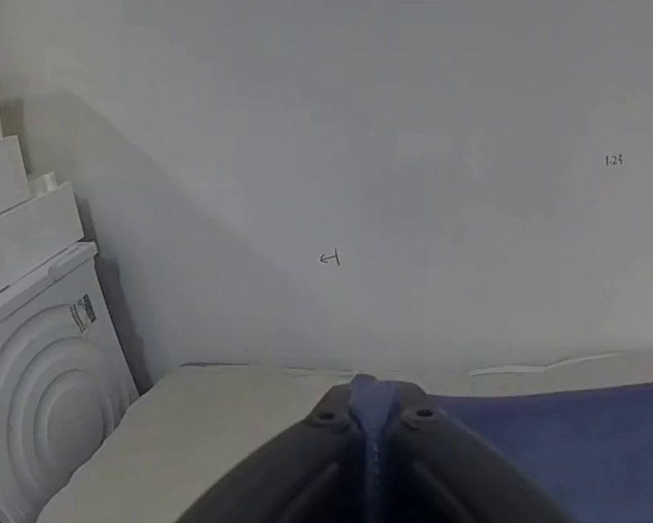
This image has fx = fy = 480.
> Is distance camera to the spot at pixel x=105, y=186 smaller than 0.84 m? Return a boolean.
false
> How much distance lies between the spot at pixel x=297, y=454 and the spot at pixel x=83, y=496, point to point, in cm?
Looks like 95.1 cm.
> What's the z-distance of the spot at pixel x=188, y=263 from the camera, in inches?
Approximately 48.1 in.
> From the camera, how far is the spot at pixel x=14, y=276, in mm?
Close to 935 mm.
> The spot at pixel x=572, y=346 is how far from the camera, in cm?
105.4 cm from the camera.
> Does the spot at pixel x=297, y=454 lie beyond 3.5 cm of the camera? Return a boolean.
true
